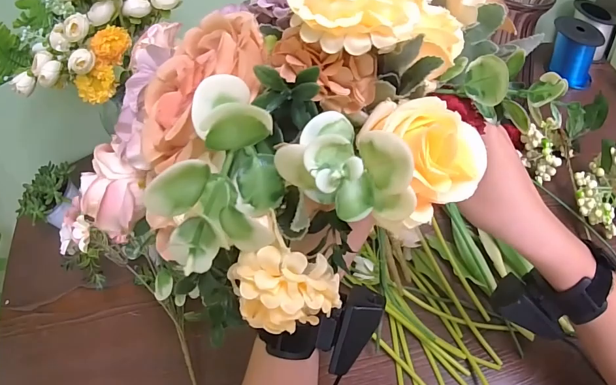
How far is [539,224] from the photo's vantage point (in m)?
0.225

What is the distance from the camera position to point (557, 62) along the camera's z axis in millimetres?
571

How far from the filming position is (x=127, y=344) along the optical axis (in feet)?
1.472

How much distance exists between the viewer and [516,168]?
0.748ft

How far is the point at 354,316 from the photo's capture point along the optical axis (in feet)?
0.893

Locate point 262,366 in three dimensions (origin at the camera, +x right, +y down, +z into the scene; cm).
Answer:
(-3.5, 12.5, 27.3)

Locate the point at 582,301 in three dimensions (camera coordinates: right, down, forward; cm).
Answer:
(18.5, 6.5, 21.9)

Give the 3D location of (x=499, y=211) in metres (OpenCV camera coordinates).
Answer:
(0.117, 0.008, 0.228)

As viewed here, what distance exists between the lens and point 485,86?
0.163 m

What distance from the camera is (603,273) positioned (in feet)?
0.712

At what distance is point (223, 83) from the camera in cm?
12.6

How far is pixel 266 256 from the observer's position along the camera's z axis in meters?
0.145
